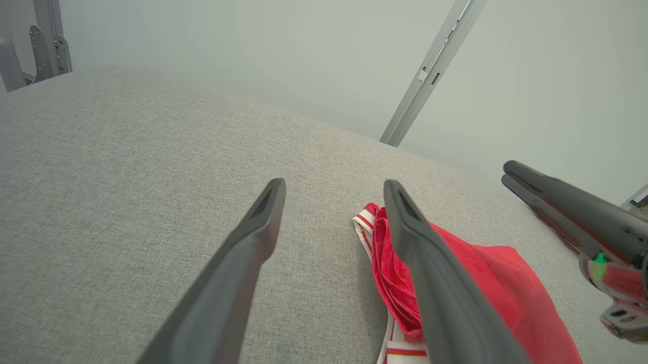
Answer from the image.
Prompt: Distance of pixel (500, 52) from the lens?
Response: Approximately 667 millimetres.

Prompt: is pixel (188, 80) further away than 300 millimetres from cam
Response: yes

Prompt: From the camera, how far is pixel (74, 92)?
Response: The depth is 291 millimetres.

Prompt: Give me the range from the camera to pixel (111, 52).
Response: Its depth is about 669 millimetres.

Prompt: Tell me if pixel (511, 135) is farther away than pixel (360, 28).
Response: yes

